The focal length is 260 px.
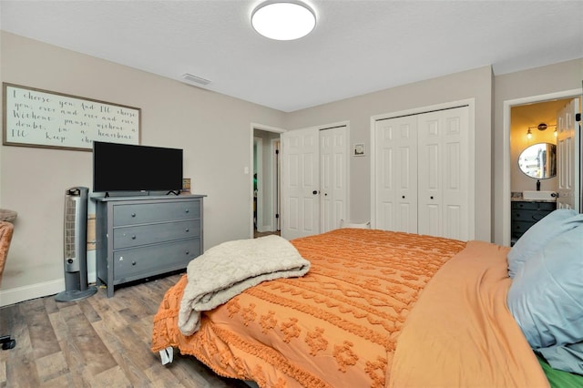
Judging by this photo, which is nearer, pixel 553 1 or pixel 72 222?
pixel 553 1

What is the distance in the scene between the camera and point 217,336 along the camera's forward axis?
3.98 feet

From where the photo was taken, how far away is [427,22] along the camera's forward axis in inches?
89.0

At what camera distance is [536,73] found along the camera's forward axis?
10.1ft

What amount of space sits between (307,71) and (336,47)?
0.62 meters

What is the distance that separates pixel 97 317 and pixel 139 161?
161 cm

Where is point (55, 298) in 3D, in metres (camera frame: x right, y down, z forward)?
(-2.24, 0.99, 2.51)

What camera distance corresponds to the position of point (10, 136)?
243cm

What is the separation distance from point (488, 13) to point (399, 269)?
2239 mm

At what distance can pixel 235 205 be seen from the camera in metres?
4.25

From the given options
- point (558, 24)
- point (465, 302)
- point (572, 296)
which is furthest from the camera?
point (558, 24)

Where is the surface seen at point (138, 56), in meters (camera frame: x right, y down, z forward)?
(-1.65, -1.49, 2.86)

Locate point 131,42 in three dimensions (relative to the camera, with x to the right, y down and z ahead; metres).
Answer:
(-1.55, -1.47, 2.58)

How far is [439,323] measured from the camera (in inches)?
34.2

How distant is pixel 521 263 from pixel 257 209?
5.36 metres

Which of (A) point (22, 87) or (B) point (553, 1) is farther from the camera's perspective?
(A) point (22, 87)

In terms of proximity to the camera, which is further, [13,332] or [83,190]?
[83,190]

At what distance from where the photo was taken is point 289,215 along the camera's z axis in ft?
16.6

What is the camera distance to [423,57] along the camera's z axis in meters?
2.90

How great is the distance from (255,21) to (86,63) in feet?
6.69

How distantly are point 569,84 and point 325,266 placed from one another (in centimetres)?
357

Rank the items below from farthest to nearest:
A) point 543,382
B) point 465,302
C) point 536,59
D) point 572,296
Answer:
point 536,59 → point 465,302 → point 572,296 → point 543,382

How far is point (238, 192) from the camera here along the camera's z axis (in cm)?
429
